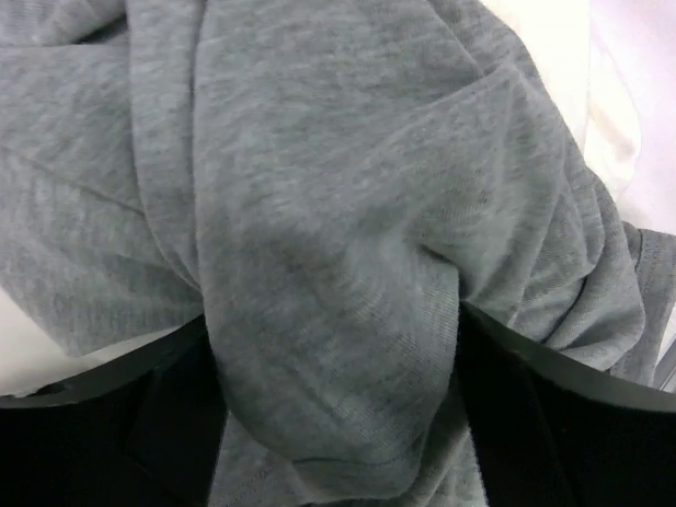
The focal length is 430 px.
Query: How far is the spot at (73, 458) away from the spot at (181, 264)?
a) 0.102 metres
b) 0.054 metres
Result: b
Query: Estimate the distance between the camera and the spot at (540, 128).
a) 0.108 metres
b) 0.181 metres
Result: a
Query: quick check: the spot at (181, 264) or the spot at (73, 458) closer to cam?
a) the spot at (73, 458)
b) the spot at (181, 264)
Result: a
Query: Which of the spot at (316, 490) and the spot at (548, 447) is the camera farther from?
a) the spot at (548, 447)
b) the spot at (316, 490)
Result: b
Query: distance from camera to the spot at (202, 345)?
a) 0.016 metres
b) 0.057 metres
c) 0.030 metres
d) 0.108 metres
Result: d
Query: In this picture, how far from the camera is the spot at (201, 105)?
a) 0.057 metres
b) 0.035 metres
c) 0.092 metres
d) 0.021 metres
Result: c
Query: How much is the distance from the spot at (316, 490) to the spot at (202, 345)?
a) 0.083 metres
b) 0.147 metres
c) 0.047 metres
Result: c
